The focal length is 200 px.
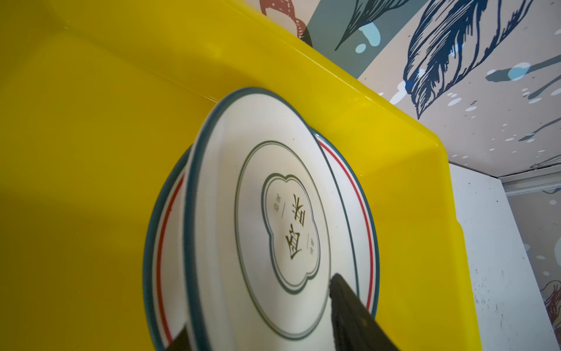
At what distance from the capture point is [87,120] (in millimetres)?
154

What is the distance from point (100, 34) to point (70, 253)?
6.15 inches

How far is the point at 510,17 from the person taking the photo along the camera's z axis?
0.588 ft

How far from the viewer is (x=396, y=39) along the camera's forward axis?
19.7 cm

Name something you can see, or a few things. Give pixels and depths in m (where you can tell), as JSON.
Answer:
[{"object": "red-ringed plate", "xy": [361, 213], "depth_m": 0.193}, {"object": "teal-rimmed plate", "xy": [273, 213]}]

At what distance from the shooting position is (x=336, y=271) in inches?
6.56

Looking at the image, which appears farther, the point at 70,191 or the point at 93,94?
the point at 93,94

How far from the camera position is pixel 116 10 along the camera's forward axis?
0.139m

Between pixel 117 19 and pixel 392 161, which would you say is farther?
pixel 392 161

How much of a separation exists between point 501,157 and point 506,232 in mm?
148

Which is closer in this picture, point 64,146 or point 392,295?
point 64,146

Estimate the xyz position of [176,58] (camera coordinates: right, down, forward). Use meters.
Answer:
(-0.085, -0.087, 0.161)

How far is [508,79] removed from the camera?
9.48 inches

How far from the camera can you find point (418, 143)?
191 millimetres

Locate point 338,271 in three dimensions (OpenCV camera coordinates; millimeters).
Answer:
(50, 79, 168)

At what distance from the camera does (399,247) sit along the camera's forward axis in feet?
0.610

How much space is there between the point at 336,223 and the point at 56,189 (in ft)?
0.700

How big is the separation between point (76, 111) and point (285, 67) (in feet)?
0.544
